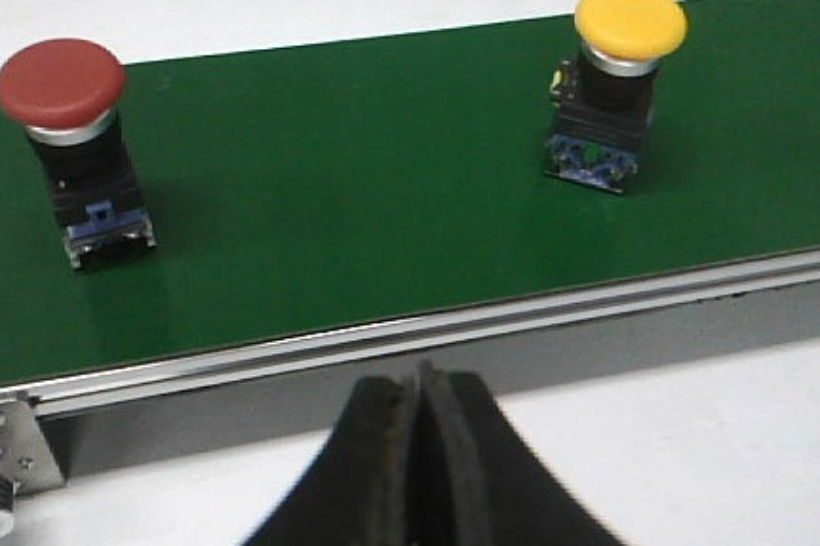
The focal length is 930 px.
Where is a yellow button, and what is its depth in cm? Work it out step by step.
Location: (632, 21)
Edge pixels: (575, 20), (685, 20)
Span in the image = 685 − 575 = 110 px
True span ≈ 3.7 cm
Depth = focal length × true span ÷ span in the image = 930 × 3.7 ÷ 110 = 31.3 cm
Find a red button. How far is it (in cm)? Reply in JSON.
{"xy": [61, 82], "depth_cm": 28.2}
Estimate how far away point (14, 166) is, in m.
0.362
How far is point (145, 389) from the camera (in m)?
0.319
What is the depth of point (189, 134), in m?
0.377
